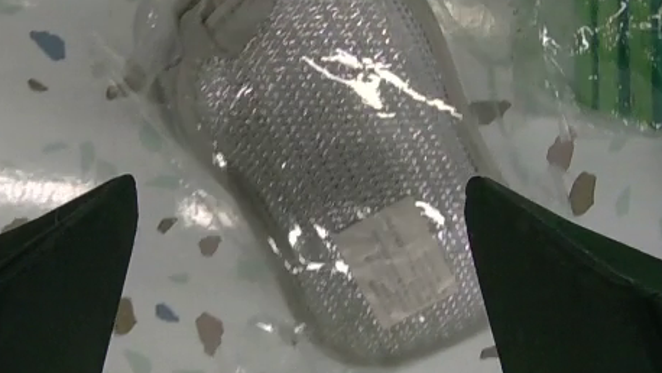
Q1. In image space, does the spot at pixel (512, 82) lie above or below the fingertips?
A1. above

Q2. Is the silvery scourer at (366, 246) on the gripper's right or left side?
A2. right

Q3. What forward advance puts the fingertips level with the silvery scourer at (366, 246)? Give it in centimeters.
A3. about 0.9 cm

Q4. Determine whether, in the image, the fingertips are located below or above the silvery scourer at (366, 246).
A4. above

